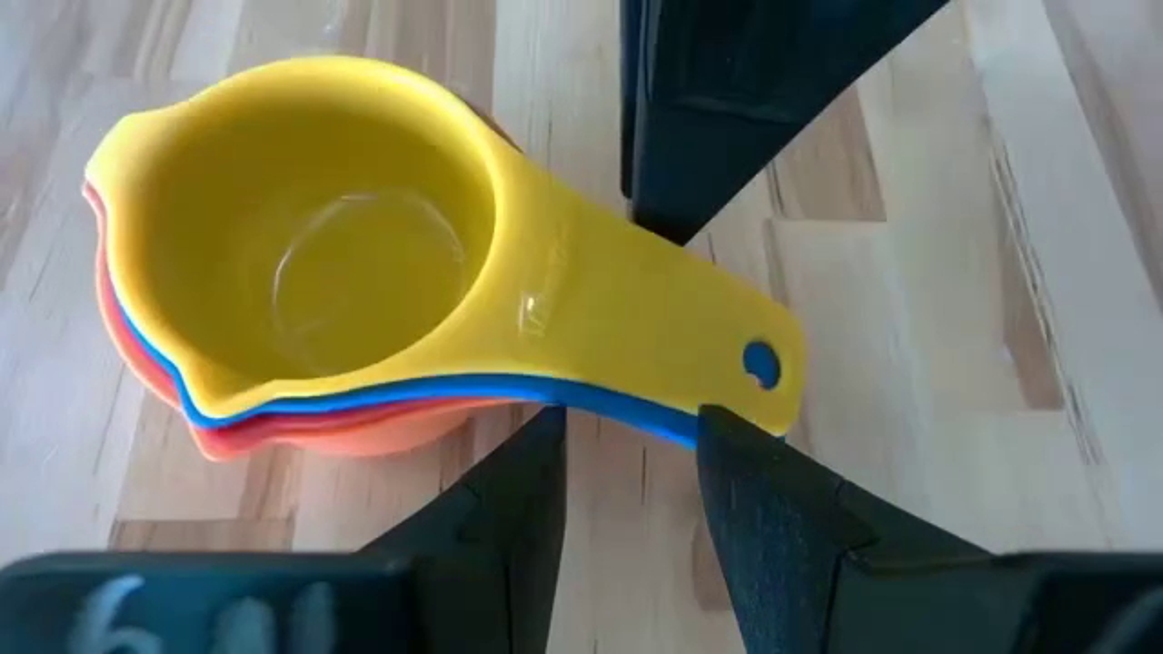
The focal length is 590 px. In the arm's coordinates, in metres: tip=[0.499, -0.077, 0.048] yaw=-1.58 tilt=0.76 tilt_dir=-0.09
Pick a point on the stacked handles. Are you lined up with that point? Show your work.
Stacked handles: at (729, 371)
Where the gripper would land if it went straight down: (639, 434)
Gap right in the image ≈ 0.018 m
Gap up in the image ≈ 0.012 m
Image right, in the arm's axes = (cos(yaw), sin(yaw)) = (cos(-1.58), sin(-1.58)) = (-0.009, -1.000)
Image up, in the arm's axes = (-sin(yaw), cos(yaw)) = (1.000, -0.009)
Move = gap right × image right + gap up × image up = 0.018 × (-0.009, -1.000) + 0.012 × (1.000, -0.009) = (0.012, -0.018) m
New position = tip + move = (0.499, -0.077) + (0.012, -0.018) = (0.511, -0.095) m
Distance to move = √(0.012² + (-0.018)²) = 0.022 m
Lined up (within 0.02 m)? 0.022 ≥ 0.02, so no
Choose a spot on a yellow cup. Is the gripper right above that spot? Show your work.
Yellow cup: at (311, 237)
Where the gripper would land if it went straight down: (639, 434)
Gap right in the image ≈ -0.072 m
Gap up in the image ≈ 0.049 m
Image right, in the arm's axes = (cos(yaw), sin(yaw)) = (cos(-1.58), sin(-1.58)) = (-0.009, -1.000)
Image up, in the arm's axes = (-sin(yaw), cos(yaw)) = (1.000, -0.009)
Move = gap right × image right + gap up × image up = -0.072 × (-0.009, -1.000) + 0.049 × (1.000, -0.009) = (0.050, 0.072) m
New position = tip + move = (0.499, -0.077) + (0.050, 0.072) = (0.549, -0.005) m
Distance to move = √(0.050² + 0.072²) = 0.088 m
Lined up (within 0.02 m)? 0.088 ≥ 0.02, so no
